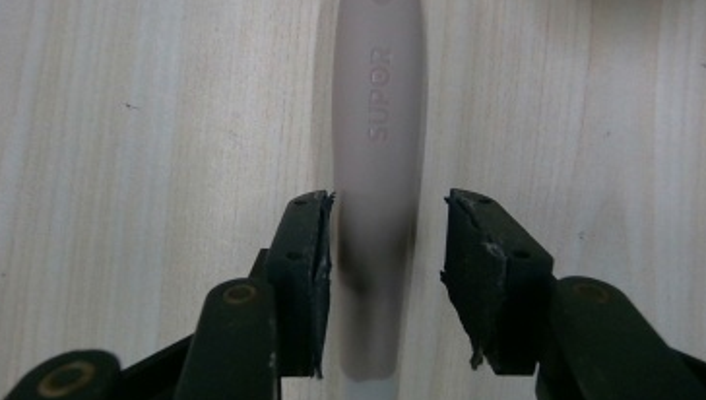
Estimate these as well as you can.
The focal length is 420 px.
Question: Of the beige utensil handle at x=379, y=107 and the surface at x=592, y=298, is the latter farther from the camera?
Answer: No

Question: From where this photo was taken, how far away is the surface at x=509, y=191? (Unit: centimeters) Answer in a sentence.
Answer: The depth of the surface at x=509, y=191 is 12.2 centimeters.

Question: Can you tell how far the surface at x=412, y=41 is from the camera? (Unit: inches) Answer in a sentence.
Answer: The estimated depth of the surface at x=412, y=41 from the camera is 4.2 inches.

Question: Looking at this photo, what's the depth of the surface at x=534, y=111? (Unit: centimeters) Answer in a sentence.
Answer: The surface at x=534, y=111 sits 12.1 centimeters from the camera.

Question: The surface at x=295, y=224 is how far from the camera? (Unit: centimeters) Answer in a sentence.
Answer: The surface at x=295, y=224 has a depth from the camera of 8.3 centimeters.

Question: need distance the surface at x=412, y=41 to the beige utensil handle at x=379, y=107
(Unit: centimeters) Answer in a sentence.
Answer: The real-world distance between the surface at x=412, y=41 and the beige utensil handle at x=379, y=107 is approximately 2.0 centimeters.

